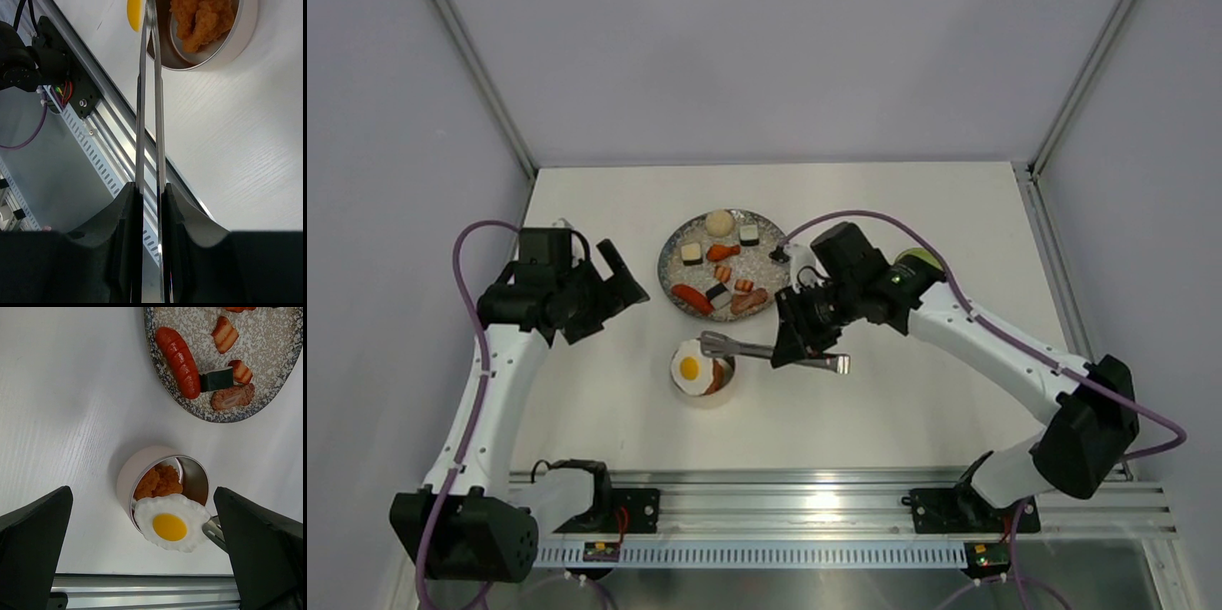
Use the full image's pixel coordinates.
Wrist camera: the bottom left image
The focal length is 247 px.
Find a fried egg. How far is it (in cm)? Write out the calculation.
Location: (171, 525)
Opposite edges: (135, 517), (202, 525)
Span in pixels = √((202 − 135)² + (525 − 517)²) = 67 px
Physical span ≈ 7.5 cm
Depth = focal length × physical span / span in pixels = 247 × 7.5 / 67 = 27.6 cm
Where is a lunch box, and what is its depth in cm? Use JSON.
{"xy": [129, 473], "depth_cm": 30.8}
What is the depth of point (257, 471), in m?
0.455
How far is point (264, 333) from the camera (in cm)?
36.3
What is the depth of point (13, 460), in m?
0.280
